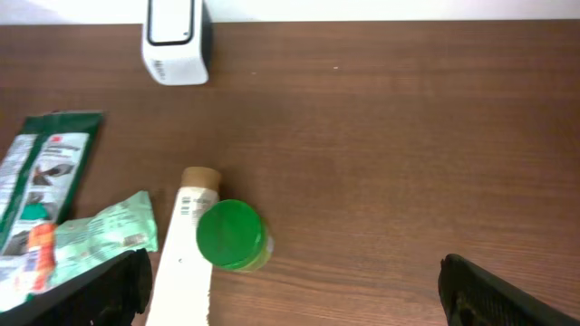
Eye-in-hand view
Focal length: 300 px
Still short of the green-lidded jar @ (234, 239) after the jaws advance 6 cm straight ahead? yes
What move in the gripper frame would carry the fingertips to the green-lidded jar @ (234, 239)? 5.3 cm to the left; 11.7 cm down; 15.7 cm forward
